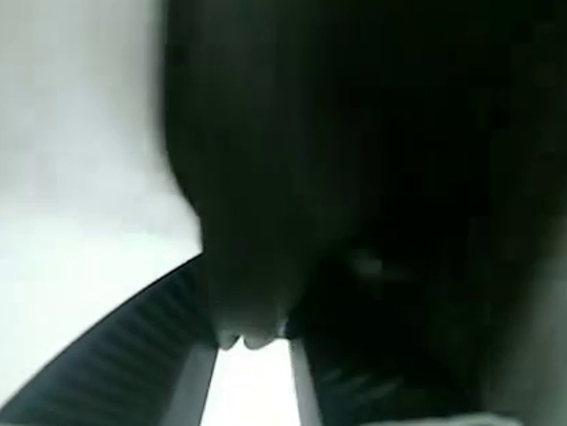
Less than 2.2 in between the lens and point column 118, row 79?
No
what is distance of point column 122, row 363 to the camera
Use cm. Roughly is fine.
10 cm
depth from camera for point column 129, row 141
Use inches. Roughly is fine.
5 in
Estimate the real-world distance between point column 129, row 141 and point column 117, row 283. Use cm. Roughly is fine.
3 cm
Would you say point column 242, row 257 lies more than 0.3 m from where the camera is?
No
